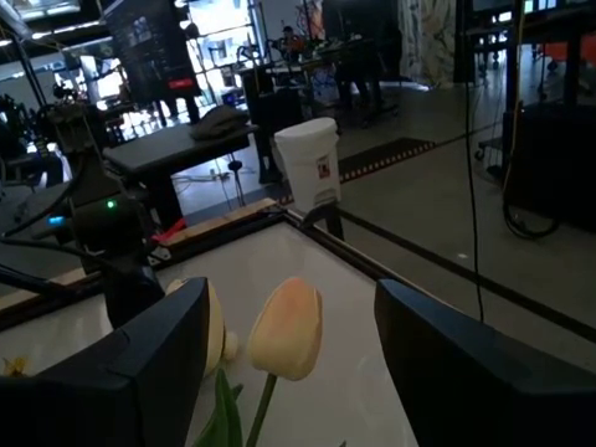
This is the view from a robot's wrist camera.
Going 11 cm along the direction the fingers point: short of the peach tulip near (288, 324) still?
No

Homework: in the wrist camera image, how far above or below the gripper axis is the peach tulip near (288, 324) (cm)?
Approximately 5.2 cm down.

